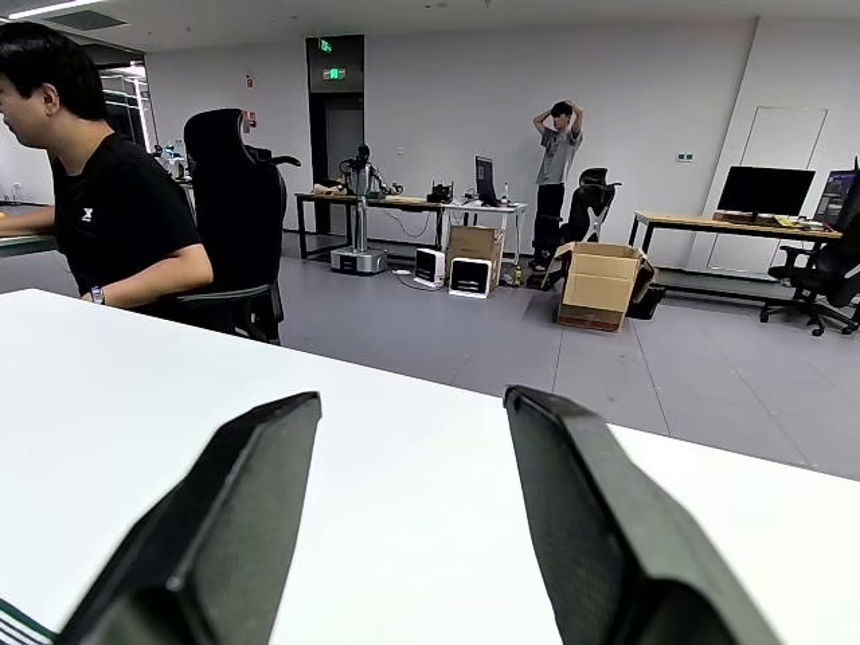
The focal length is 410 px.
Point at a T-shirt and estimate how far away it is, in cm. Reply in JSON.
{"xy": [121, 214], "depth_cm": 85.5}
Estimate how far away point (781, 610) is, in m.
0.217
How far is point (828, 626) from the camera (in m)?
0.208
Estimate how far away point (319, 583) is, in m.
0.224
